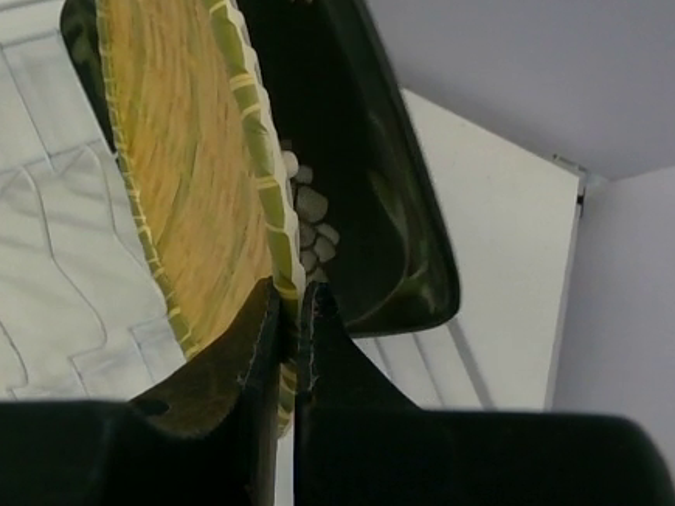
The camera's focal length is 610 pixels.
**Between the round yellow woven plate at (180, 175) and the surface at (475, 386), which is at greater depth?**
surface at (475, 386)

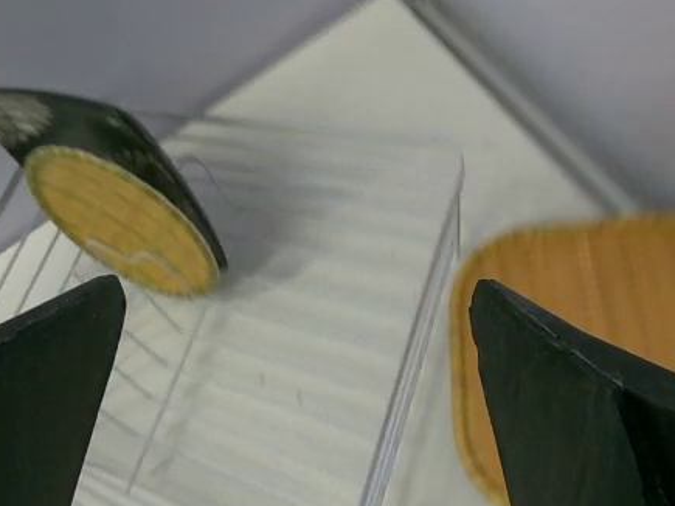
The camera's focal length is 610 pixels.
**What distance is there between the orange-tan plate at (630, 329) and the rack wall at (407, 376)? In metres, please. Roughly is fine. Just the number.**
0.15

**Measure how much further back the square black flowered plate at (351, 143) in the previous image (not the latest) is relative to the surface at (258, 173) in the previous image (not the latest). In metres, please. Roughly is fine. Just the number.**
0.07

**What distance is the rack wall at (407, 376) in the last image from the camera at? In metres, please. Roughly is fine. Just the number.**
0.45

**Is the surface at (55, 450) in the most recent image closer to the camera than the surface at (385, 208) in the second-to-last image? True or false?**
True

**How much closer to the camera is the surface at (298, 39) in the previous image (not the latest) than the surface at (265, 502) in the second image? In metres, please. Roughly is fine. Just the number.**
0.27

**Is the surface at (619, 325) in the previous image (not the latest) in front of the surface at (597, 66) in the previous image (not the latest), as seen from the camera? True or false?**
False

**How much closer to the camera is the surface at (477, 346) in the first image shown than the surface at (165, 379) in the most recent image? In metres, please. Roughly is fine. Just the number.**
0.08

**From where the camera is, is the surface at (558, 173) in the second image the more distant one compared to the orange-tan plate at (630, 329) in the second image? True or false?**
True

